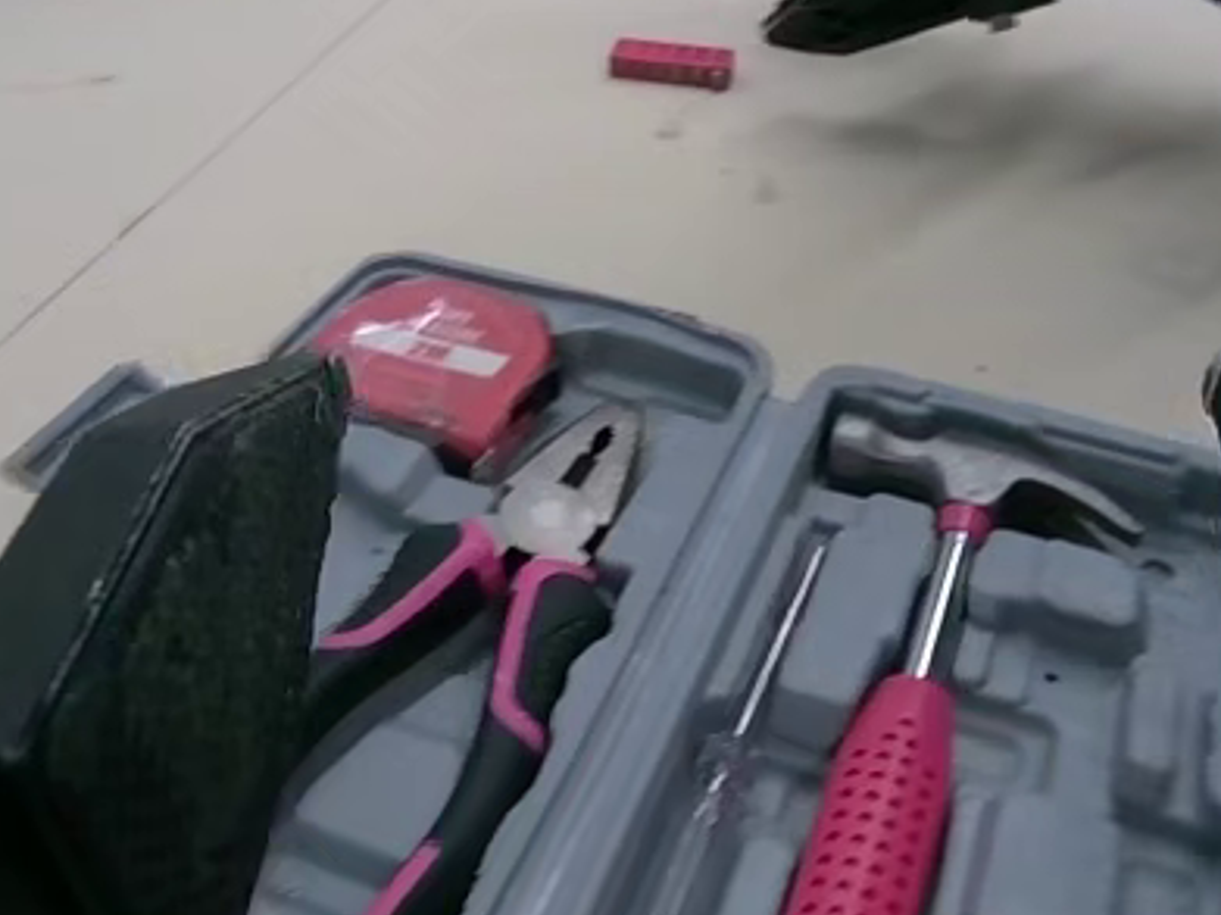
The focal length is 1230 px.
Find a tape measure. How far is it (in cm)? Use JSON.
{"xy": [429, 338], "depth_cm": 29.7}
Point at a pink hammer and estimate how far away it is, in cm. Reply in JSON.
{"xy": [885, 807], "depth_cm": 21.3}
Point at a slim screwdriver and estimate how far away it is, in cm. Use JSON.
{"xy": [710, 822], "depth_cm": 21.9}
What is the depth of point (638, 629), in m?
0.240
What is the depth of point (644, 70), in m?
0.461
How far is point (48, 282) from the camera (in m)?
0.370
